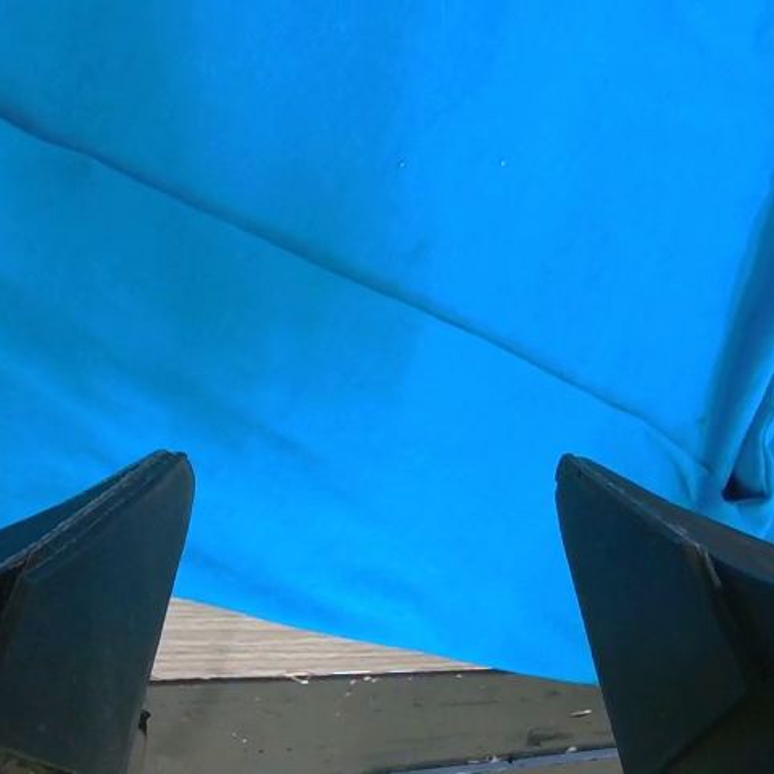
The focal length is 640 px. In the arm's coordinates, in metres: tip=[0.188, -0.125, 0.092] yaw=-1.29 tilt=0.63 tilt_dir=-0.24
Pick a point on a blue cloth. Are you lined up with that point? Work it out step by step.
Blue cloth: at (376, 257)
Spot straight below the gripper: (296, 373)
Error right in the picture ≈ 0.029 m
Error up in the picture ≈ 0.038 m
Picture right, in the arm's axes = (cos(yaw), sin(yaw)) = (cos(-1.29), sin(-1.29)) = (0.277, -0.961)
Picture up, in the arm's axes = (-sin(yaw), cos(yaw)) = (0.961, 0.277)
Move = error right * picture right + error up * picture up = 0.029 * (0.277, -0.961) + 0.038 * (0.961, 0.277) = (0.045, -0.017) m
Goal = tip + move = (0.188, -0.125) + (0.045, -0.017) = (0.233, -0.142) m
Length of the move = sqrt(0.045^2 + (-0.017)^2) = 0.048 m
Lined up (within 0.02 m)? 0.048 >= 0.02, so no
